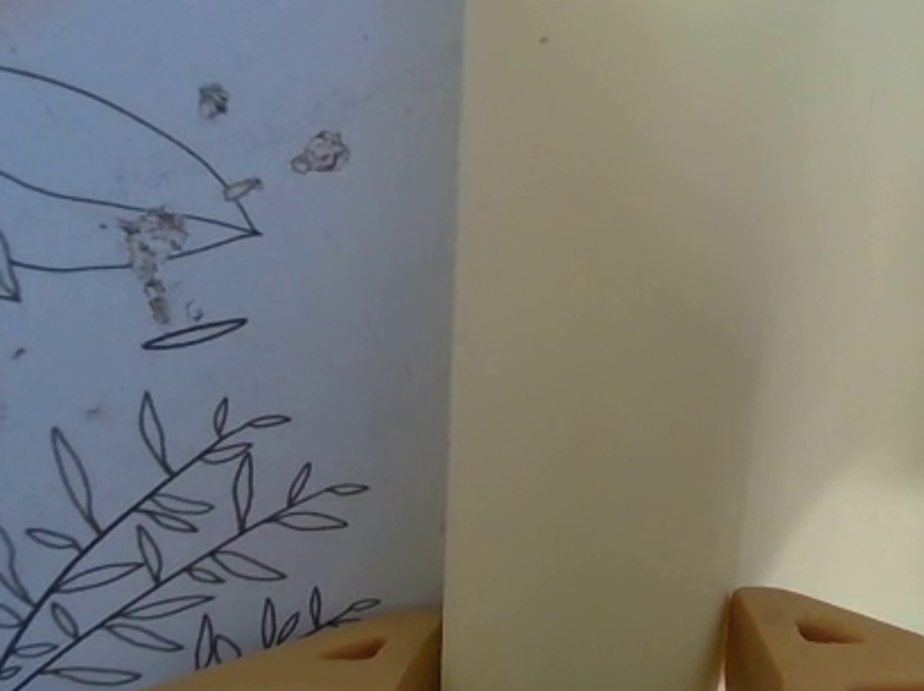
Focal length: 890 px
Operator: How long is a straight line from the fingertips to the paper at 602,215, in metres? No need to be exact.
Robot: 0.05 m
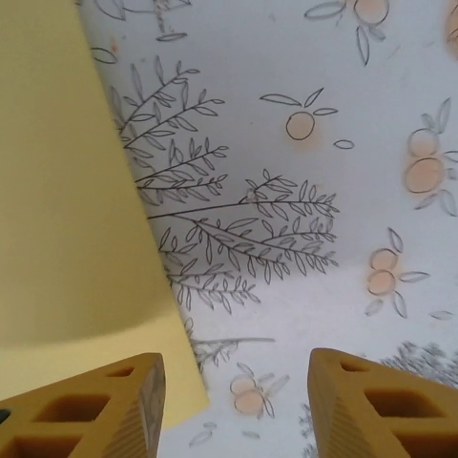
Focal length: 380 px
Operator: How long is a straight line from the fingertips to the paper at 23,210, in metres? No need to be exact.
Robot: 0.07 m
